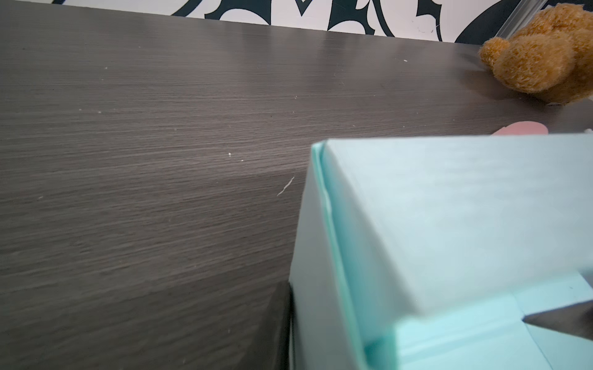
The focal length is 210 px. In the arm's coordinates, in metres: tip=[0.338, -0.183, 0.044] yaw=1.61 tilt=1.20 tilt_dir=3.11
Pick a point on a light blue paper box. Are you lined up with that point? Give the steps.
Light blue paper box: at (390, 184)
Where the gripper would land if it went straight down: (292, 311)
Gap right in the picture: about 0.010 m
Gap up in the picture: about 0.008 m
Picture right, in the arm's axes = (cos(yaw), sin(yaw)) = (cos(1.61), sin(1.61)) = (-0.039, 0.999)
Picture up, in the arm's axes = (-sin(yaw), cos(yaw)) = (-0.999, -0.039)
Move = gap right * picture right + gap up * picture up = 0.010 * (-0.039, 0.999) + 0.008 * (-0.999, -0.039) = (-0.008, 0.010) m
Target = tip + move = (0.338, -0.183) + (-0.008, 0.010) = (0.330, -0.173) m
Length of the move = sqrt((-0.008)^2 + 0.010^2) = 0.013 m
Lined up (within 0.02 m)? 0.013 < 0.02, so yes
